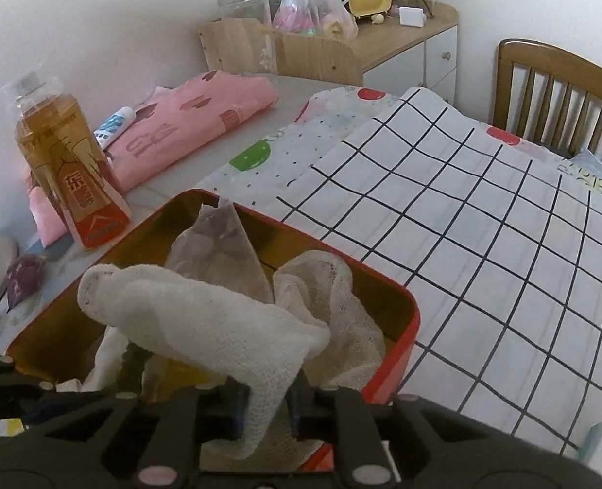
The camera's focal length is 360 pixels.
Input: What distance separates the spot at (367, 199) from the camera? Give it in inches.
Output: Around 12.4 inches.
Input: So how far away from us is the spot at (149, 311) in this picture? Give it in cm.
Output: Around 11.7 centimetres.
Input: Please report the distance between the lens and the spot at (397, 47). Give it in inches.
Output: Around 23.1 inches.
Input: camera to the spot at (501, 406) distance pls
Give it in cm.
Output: Around 18.0 centimetres.
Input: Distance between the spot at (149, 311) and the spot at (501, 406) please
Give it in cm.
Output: Around 20.2 centimetres.
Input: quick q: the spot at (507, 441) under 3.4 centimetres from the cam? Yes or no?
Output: No.
